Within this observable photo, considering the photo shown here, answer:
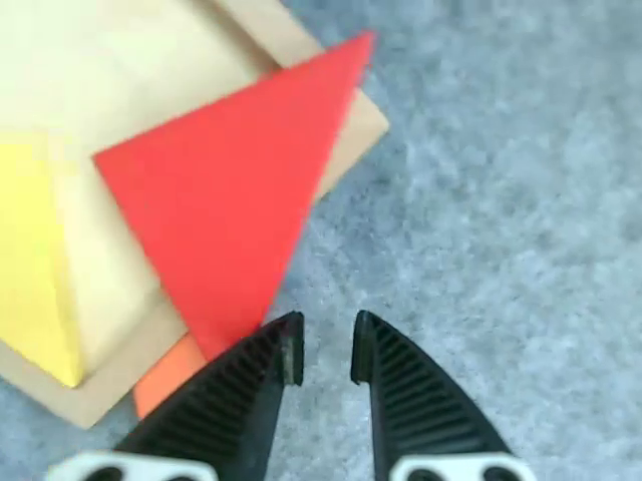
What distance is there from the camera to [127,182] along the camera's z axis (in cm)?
10.8

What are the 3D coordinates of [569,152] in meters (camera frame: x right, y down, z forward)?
(0.064, -0.024, 0.122)

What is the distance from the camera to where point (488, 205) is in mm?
125

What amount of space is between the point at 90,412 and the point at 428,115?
0.401ft

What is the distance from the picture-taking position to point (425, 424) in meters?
0.085

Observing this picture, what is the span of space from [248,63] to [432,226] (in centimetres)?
6.4

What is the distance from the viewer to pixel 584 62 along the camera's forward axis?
115mm

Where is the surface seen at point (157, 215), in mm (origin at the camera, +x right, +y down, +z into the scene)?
(-42, -6, 110)

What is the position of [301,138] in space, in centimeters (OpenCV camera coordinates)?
(-0.7, -2.3, 10.0)

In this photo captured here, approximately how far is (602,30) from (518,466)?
4.12 inches

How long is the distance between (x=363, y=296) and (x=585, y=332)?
69mm

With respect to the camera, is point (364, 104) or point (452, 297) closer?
point (364, 104)

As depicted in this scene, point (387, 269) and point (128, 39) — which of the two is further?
point (387, 269)

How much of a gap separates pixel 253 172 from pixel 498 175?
0.066m

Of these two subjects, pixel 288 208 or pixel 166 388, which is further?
pixel 166 388

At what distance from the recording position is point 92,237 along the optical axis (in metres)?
0.117

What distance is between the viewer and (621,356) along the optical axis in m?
0.142

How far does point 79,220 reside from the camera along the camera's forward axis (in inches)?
4.55

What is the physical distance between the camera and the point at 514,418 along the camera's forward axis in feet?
0.477

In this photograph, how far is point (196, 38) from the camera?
0.105 m

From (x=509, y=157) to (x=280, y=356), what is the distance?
0.259ft
